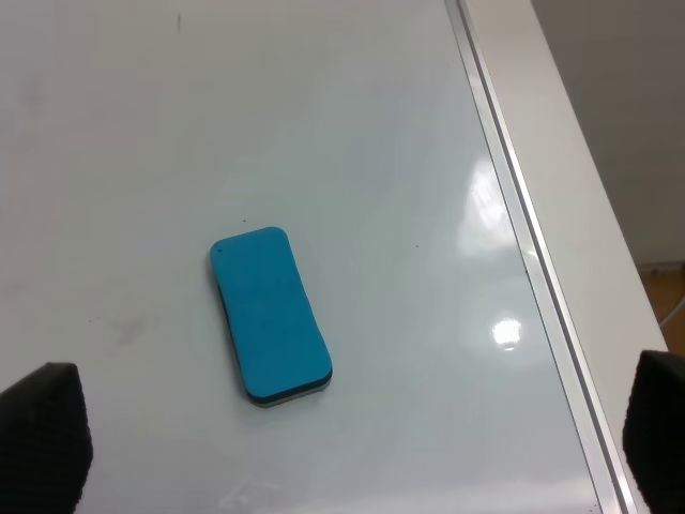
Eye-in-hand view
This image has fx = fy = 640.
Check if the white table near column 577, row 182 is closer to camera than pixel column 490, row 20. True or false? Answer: true
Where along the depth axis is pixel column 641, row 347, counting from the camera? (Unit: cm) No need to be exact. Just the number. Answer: 42
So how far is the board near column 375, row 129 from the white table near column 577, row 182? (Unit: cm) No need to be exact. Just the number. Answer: 16
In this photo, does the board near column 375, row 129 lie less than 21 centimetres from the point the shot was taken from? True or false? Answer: false
